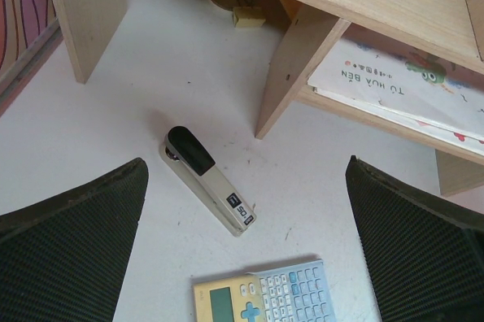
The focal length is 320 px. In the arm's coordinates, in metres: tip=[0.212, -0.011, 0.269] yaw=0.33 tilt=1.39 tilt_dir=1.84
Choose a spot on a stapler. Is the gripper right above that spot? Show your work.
Stapler: at (181, 151)
Where the gripper would land: (181, 246)
Error right in the picture ~ -0.015 m
Error up in the picture ~ 0.094 m
Picture right, in the arm's axes = (cos(yaw), sin(yaw)) = (cos(0.33), sin(0.33)) = (0.946, 0.324)
Picture up, in the arm's axes = (-sin(yaw), cos(yaw)) = (-0.324, 0.946)
Move = error right * picture right + error up * picture up = -0.015 * (0.946, 0.324) + 0.094 * (-0.324, 0.946) = (-0.045, 0.084) m
Goal = tip + move = (0.212, -0.011) + (-0.045, 0.084) = (0.167, 0.073) m
Length of the move = sqrt((-0.045)**2 + 0.084**2) = 0.095 m
Lined up (within 0.02 m)? 0.095 >= 0.02, so no
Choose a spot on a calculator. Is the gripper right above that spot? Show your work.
Calculator: at (288, 293)
Where the gripper would land: (181, 246)
Error right in the picture ~ 0.123 m
Error up in the picture ~ -0.051 m
Picture right, in the arm's axes = (cos(yaw), sin(yaw)) = (cos(0.33), sin(0.33)) = (0.946, 0.324)
Picture up, in the arm's axes = (-sin(yaw), cos(yaw)) = (-0.324, 0.946)
Move = error right * picture right + error up * picture up = 0.123 * (0.946, 0.324) + (-0.051) * (-0.324, 0.946) = (0.133, -0.008) m
Goal = tip + move = (0.212, -0.011) + (0.133, -0.008) = (0.345, -0.019) m
Length of the move = sqrt(0.133**2 + (-0.008)**2) = 0.133 m
Lined up (within 0.02 m)? 0.133 >= 0.02, so no
